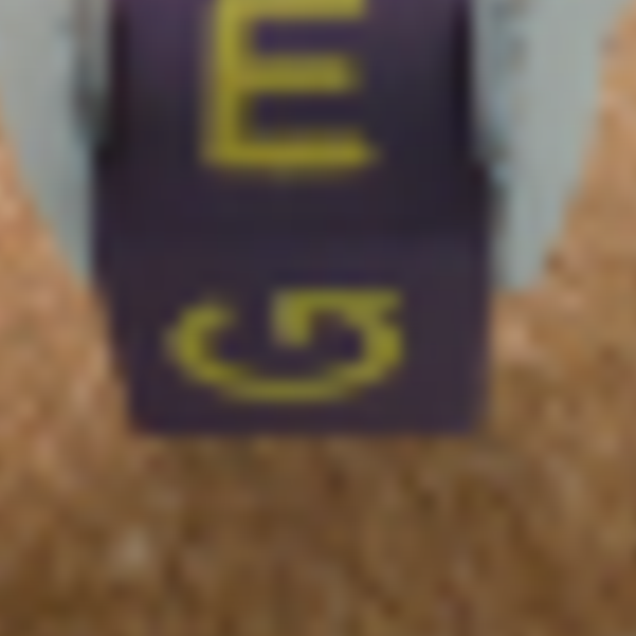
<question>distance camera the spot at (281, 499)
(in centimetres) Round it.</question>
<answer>about 22 centimetres</answer>
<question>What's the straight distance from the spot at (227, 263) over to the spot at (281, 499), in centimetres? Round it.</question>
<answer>about 5 centimetres</answer>
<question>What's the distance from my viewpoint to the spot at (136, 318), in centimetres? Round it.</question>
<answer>about 18 centimetres</answer>
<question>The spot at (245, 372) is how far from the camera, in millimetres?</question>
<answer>about 196 millimetres</answer>
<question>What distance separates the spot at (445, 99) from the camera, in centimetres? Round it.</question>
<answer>about 17 centimetres</answer>
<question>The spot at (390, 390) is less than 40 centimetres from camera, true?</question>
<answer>yes</answer>
